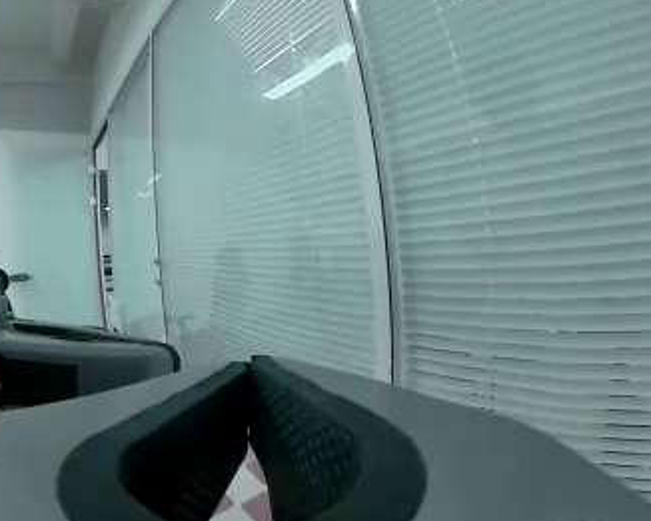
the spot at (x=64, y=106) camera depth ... 2.0 metres.
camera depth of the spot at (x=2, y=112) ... 1.6 metres.
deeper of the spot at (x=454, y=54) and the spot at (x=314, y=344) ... The spot at (x=314, y=344).
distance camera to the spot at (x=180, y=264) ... 1.1 metres.
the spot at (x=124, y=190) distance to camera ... 1.5 metres.
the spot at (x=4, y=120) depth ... 1.6 metres.
